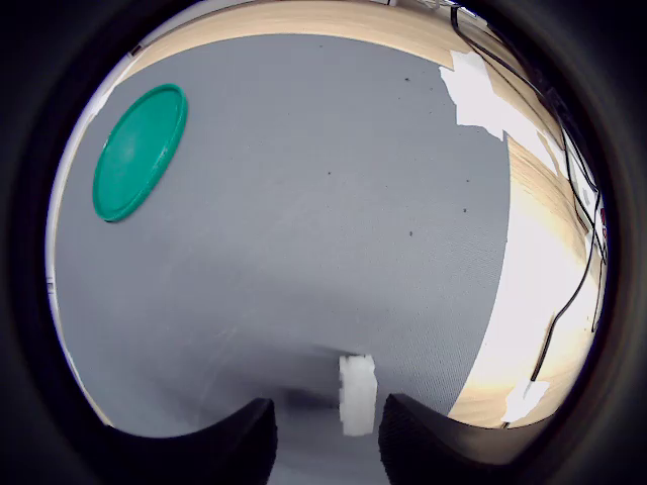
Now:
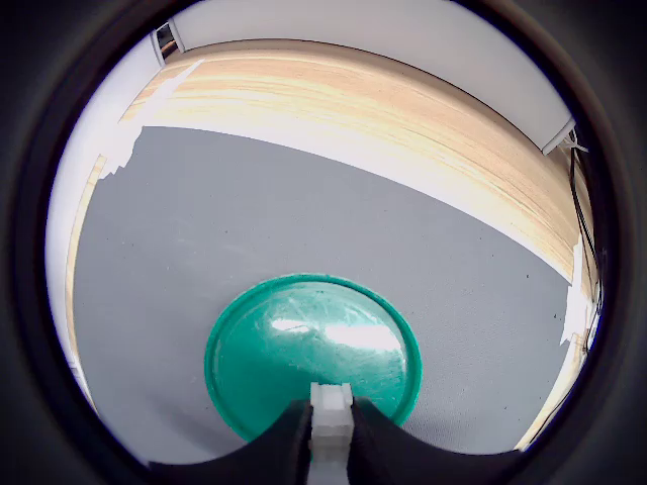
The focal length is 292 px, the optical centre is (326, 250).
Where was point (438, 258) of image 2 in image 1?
[220, 57]
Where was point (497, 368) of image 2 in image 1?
[281, 108]
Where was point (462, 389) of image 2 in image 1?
[230, 128]
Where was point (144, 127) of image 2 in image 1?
[115, 85]
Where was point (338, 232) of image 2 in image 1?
[170, 72]
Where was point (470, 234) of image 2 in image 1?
[251, 41]
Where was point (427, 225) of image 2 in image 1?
[218, 48]
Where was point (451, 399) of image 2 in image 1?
[217, 139]
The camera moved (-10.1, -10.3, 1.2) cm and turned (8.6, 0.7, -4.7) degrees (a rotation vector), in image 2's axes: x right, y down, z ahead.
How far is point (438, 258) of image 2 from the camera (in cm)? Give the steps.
In image 1: (220, 57)
Lens distortion: too large to triangulate
Depth ≈ 11.2 cm
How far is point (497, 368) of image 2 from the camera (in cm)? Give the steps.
In image 1: (281, 108)
Lens distortion: too large to triangulate
Depth ≈ 10.0 cm
